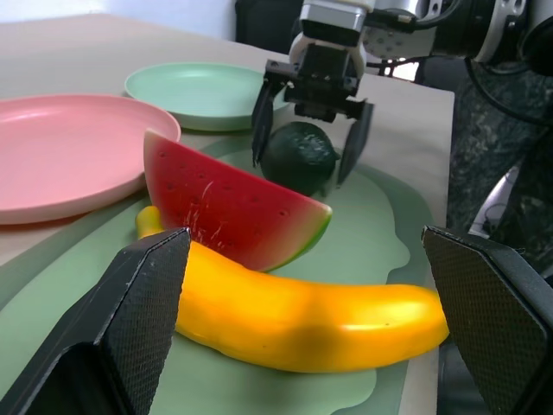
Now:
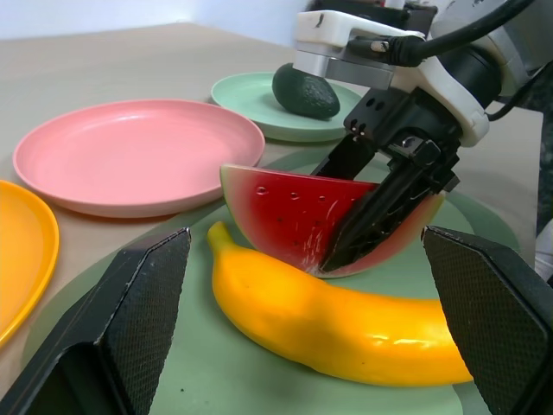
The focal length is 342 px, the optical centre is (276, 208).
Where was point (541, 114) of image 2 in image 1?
[452, 94]
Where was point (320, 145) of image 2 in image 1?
[237, 134]
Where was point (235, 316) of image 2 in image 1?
hidden
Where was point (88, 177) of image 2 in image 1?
out of view
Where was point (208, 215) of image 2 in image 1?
[121, 212]
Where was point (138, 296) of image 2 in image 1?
on the gripper
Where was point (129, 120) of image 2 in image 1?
[30, 119]
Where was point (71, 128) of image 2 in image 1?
out of view
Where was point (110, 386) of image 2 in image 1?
on the gripper
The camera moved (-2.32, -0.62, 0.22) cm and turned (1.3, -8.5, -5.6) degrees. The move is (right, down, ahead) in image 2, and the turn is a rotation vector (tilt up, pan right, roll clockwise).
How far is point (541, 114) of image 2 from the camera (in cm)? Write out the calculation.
Same point in image 1: (452, 94)
Lens distortion: small
Corrected for the turn = (452, 94) rotated by (-1.3, 8.5, 5.6) degrees = (532, 114)
Parallax in x = 532 − 541 = -9 px, too small to triangulate
Depth ≈ 56.4 cm
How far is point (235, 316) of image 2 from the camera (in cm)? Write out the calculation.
Same point in image 1: hidden, so can't triangulate
Depth ≈ 16.2 cm
